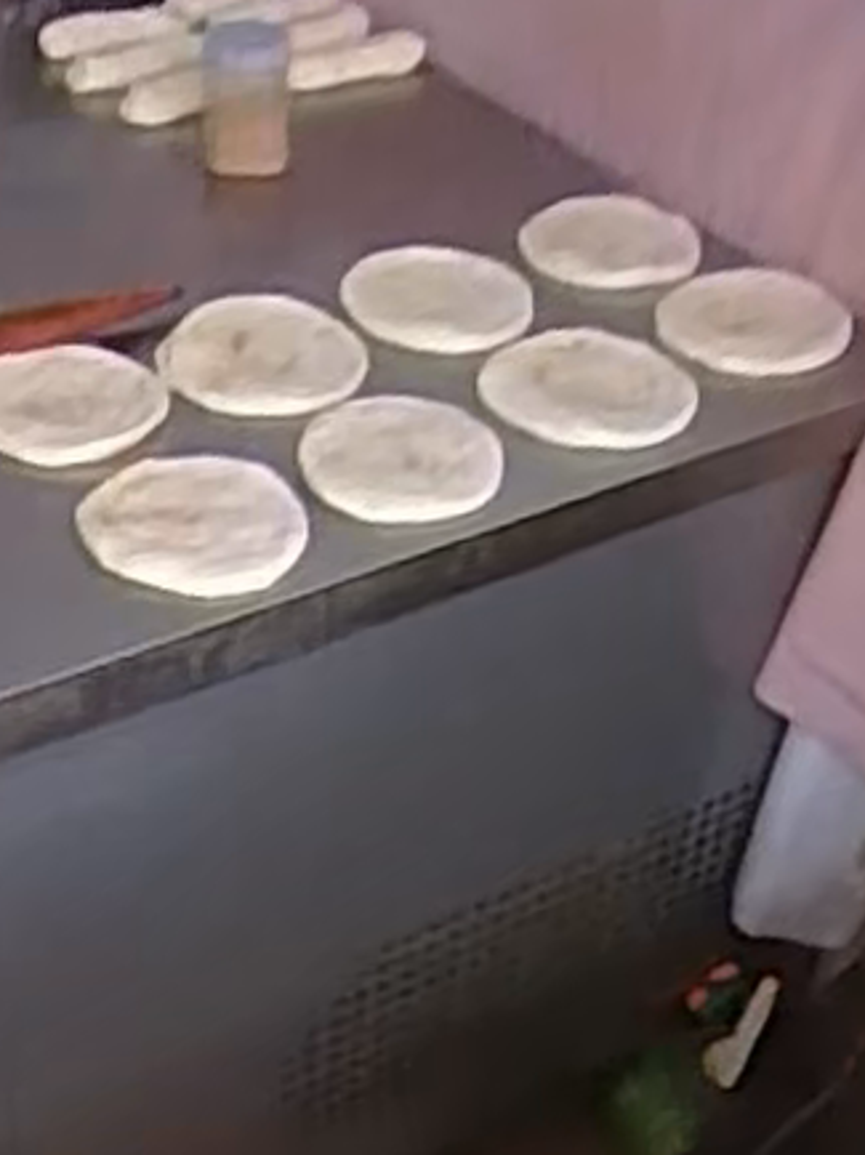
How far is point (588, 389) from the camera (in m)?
1.27
